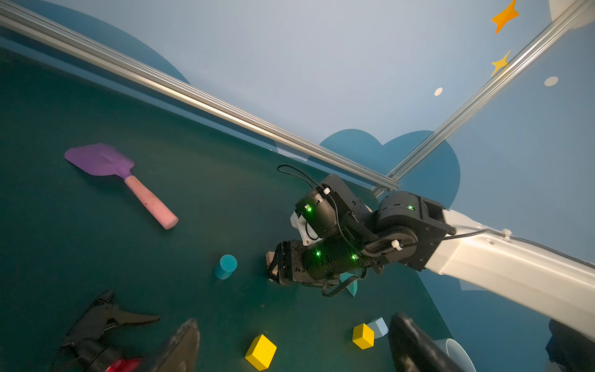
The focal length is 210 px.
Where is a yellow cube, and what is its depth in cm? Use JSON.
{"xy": [362, 331], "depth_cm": 42.9}
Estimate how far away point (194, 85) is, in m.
0.55
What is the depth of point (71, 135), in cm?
35.5
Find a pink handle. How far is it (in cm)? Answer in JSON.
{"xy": [153, 204], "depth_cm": 33.7}
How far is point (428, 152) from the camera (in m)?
0.88
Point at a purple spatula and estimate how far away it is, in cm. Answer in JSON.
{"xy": [98, 158], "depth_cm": 33.3}
